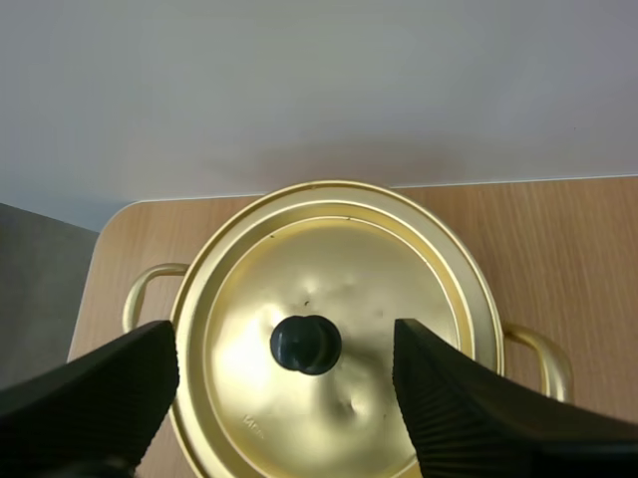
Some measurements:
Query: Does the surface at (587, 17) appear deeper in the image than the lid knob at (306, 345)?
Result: no
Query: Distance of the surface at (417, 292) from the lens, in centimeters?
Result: approx. 18.4 centimeters
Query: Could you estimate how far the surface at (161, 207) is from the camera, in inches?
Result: approx. 13.7 inches
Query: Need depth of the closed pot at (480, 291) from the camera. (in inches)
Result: approx. 6.8 inches
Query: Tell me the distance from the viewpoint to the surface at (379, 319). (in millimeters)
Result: approx. 184 millimeters
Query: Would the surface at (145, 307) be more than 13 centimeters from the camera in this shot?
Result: yes
